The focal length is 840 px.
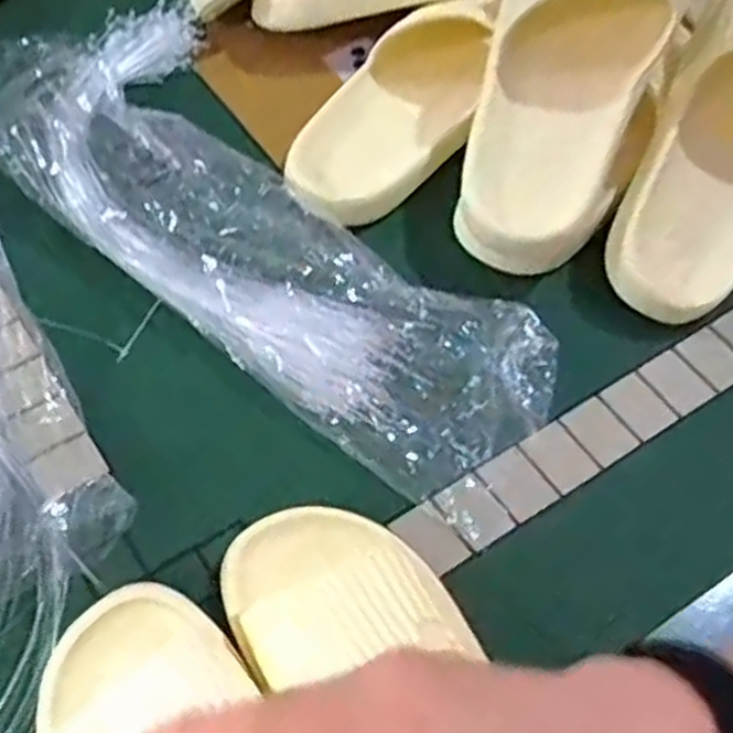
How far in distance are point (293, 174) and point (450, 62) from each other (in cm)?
13.6

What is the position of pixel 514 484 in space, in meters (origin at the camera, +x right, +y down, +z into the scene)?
(0.083, 0.067, 0.478)

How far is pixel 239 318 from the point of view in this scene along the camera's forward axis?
1.653 ft

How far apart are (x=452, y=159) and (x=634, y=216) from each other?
12.4cm

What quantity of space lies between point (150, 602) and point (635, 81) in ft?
1.347

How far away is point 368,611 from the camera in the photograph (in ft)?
1.260

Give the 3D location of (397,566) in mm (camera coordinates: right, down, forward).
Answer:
(15, 98, 409)

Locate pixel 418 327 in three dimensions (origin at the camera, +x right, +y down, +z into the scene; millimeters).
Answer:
(31, -23, 514)

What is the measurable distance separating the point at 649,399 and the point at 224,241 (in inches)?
10.95

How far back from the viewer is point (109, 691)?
1.251ft

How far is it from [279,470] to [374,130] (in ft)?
0.791

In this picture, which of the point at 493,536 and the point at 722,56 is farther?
the point at 722,56

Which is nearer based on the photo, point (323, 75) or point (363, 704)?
point (363, 704)

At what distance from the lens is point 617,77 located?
20.77 inches

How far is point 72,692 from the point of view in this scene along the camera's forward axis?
14.89 inches

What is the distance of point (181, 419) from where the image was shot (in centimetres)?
51.3

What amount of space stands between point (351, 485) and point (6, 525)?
0.617ft

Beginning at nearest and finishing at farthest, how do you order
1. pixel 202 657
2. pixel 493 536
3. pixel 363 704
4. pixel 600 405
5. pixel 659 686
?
pixel 363 704 → pixel 659 686 → pixel 202 657 → pixel 493 536 → pixel 600 405

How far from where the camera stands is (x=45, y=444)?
462 mm

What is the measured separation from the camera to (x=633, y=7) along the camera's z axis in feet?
1.631

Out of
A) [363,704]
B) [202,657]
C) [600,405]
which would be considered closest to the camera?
[363,704]

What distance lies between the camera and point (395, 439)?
48.0cm

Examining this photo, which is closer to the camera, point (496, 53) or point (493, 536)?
point (493, 536)
